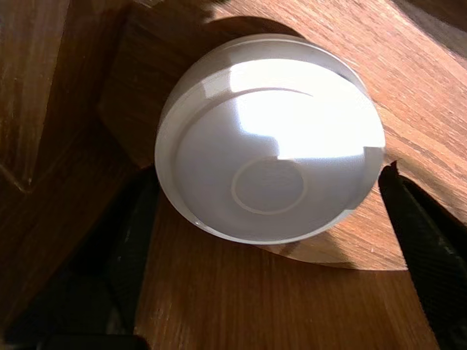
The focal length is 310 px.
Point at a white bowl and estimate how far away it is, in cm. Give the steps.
Location: (271, 140)
Edges: (164, 192), (366, 91)
Span in the image = √((366 - 164)² + (192 - 91)²) = 226 px
Physical span ≈ 6.9 cm
Depth = focal length × physical span / span in the image = 310 × 6.9 / 226 = 9.5 cm
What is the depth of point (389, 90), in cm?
14.6
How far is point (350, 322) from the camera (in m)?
0.199
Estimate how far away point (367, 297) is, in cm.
21.5
